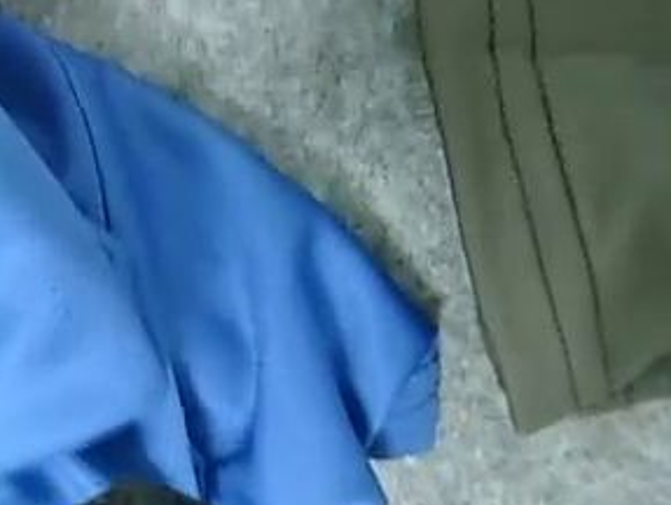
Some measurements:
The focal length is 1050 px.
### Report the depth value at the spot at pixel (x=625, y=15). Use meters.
0.193

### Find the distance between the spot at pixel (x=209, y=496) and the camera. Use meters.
0.192

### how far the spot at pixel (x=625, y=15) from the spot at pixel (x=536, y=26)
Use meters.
0.015

